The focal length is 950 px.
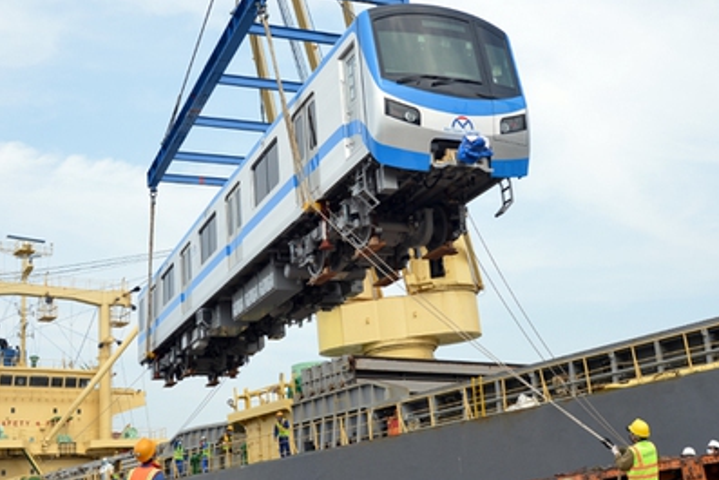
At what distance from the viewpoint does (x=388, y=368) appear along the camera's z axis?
19.1 m

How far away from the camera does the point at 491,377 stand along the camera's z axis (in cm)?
1551

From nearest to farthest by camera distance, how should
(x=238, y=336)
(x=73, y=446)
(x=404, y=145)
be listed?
(x=404, y=145)
(x=238, y=336)
(x=73, y=446)

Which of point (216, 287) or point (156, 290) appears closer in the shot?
point (216, 287)

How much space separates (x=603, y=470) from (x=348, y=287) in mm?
6552

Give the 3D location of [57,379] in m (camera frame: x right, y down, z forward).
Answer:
(-11.02, 5.07, 34.61)

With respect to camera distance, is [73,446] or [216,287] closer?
[216,287]

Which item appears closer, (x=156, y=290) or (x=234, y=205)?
(x=234, y=205)

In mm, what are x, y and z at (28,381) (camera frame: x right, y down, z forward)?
(-11903, 5066, 34091)

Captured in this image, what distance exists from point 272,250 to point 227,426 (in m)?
10.8

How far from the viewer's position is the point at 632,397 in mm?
13151

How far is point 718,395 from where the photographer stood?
40.1 feet

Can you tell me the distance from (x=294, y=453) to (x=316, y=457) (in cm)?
153

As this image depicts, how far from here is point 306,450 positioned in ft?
63.8

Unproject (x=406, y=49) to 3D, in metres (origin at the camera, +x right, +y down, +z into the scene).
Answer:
(0.55, -2.23, 11.13)

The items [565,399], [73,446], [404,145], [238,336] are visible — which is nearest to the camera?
[404,145]

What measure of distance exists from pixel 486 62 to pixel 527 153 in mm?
1216

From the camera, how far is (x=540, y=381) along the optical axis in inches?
585

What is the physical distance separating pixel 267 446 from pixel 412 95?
13.2 metres

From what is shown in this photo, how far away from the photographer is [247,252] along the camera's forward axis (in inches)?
576

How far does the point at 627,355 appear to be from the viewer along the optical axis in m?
14.2

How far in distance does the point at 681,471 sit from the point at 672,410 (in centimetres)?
405

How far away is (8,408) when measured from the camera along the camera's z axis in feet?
110
